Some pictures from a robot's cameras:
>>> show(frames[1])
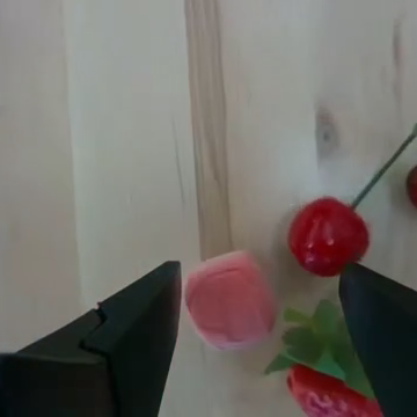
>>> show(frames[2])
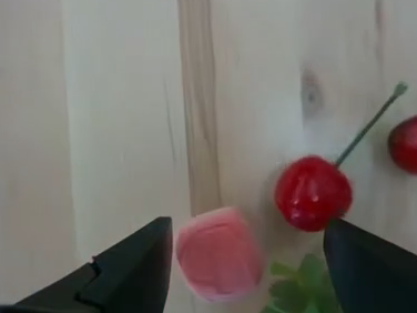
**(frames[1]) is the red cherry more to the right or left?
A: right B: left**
A

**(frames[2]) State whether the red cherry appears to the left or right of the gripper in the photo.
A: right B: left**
A

